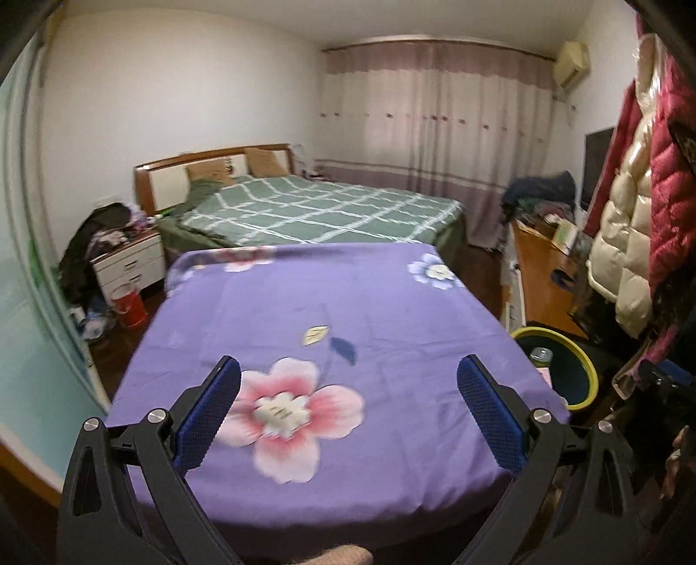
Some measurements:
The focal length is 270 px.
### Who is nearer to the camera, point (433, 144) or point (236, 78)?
Point (236, 78) is in front.

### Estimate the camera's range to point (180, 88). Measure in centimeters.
156 centimeters.

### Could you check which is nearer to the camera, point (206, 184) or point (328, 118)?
That's point (206, 184).

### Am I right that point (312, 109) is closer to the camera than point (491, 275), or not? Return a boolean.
false

